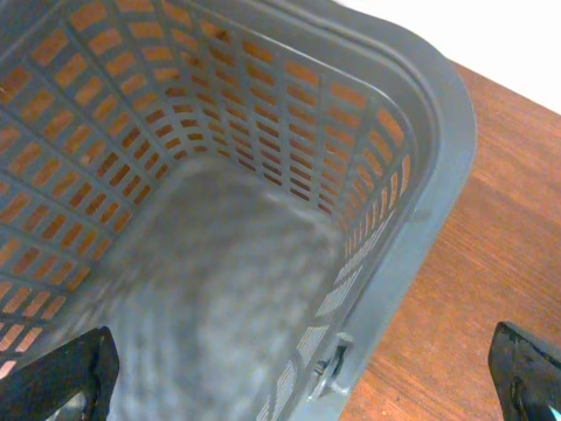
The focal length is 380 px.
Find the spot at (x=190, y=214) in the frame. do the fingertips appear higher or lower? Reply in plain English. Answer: In the frame, the fingertips appear lower than the spot at (x=190, y=214).
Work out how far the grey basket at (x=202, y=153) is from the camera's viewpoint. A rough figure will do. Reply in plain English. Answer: Somewhere near 47 centimetres.
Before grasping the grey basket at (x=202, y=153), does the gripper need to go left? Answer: yes
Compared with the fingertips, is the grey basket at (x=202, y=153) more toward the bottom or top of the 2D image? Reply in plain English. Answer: The grey basket at (x=202, y=153) is nearer the top of the 2D image than the fingertips.
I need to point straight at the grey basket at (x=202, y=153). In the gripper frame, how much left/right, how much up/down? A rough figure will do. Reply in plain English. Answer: Move 13 centimetres to the left and 7 centimetres down.
